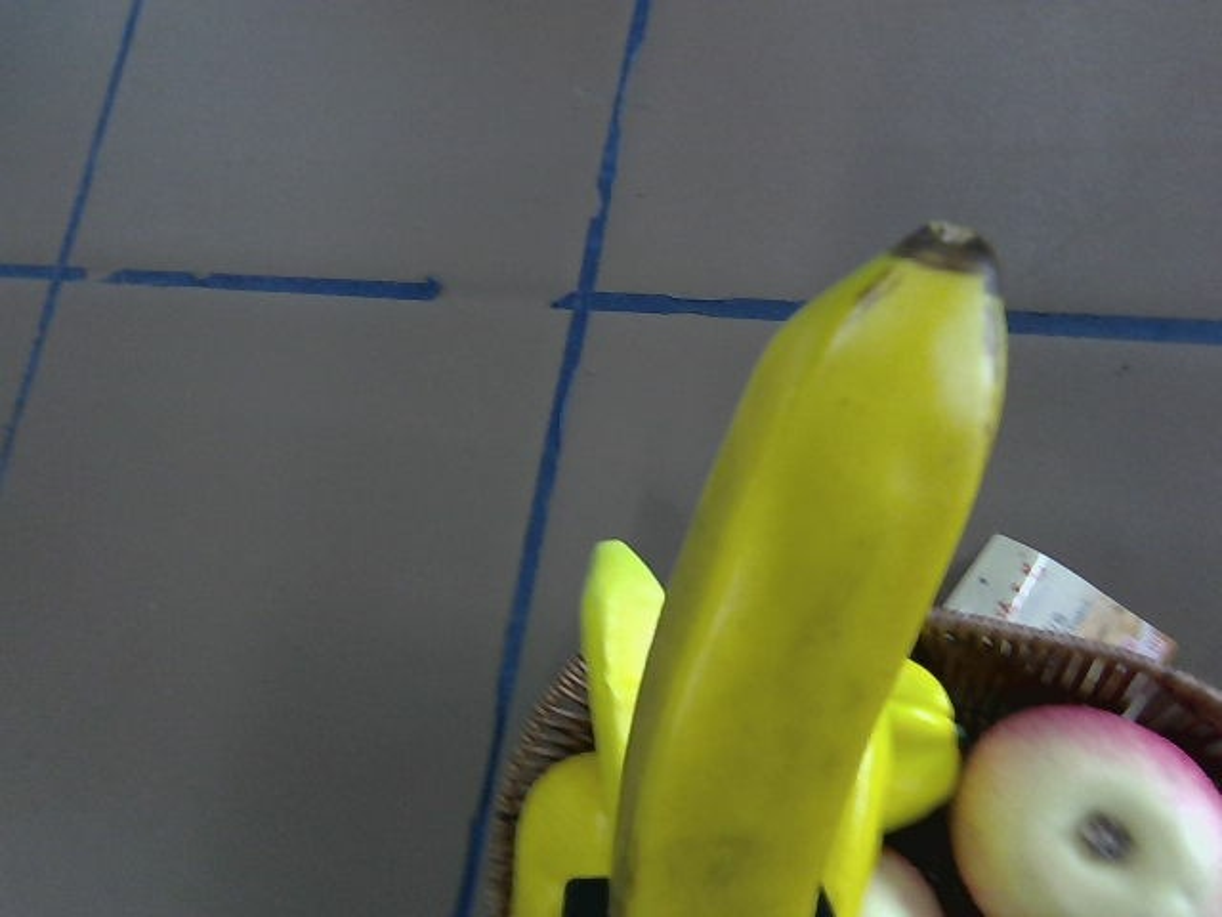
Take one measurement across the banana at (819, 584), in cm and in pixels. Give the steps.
Physical span ≈ 3.1 cm
Edges: (690, 533), (918, 624)
Span in the image = √((918 - 690)² + (624 - 533)²) = 245 px
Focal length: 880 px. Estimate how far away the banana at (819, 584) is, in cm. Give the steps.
Depth = focal length × physical span / span in the image = 880 × 3.1 / 245 = 11.1 cm
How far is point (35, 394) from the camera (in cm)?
58.7
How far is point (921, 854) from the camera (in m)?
0.307
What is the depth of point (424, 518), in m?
0.458
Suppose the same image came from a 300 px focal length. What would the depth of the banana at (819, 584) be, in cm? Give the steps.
Depth = focal length × physical span / span in the image = 300 × 3.1 / 245 = 3.8 cm
